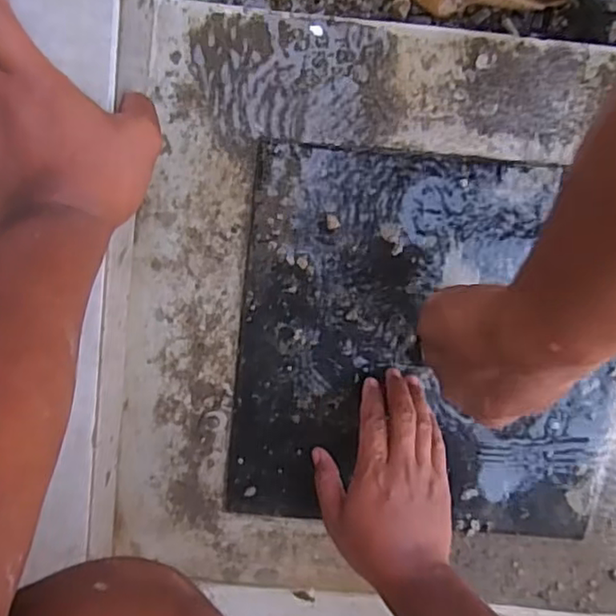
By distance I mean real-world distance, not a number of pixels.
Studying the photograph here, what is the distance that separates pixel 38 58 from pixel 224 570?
1.600ft

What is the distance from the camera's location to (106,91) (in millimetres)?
330

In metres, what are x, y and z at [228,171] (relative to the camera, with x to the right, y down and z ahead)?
(-0.068, -0.116, 0.509)

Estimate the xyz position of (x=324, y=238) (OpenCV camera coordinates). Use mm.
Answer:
(12, -60, 523)

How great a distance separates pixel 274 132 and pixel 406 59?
12.3 centimetres

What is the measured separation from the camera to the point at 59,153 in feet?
0.975

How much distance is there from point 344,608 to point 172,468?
8.12 inches

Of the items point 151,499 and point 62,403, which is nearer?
point 62,403

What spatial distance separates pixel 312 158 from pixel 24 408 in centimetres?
37.5

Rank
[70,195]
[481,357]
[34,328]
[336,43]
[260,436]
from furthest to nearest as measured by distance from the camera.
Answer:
[260,436], [336,43], [481,357], [70,195], [34,328]

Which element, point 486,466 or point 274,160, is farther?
point 486,466

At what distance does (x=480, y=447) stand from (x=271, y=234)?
27.3cm

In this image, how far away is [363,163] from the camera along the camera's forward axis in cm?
51.8

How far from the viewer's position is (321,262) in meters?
0.528

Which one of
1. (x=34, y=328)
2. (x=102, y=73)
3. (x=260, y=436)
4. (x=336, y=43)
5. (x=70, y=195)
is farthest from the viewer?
(x=260, y=436)

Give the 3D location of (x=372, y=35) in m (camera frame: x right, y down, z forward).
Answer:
(0.052, -0.222, 0.492)

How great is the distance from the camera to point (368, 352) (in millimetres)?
555

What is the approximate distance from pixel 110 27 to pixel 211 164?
0.188 m

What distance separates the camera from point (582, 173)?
10.70 inches

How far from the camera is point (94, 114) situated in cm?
30.4

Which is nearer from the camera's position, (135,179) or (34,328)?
(34,328)

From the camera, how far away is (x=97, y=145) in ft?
0.998

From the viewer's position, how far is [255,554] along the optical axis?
598 millimetres
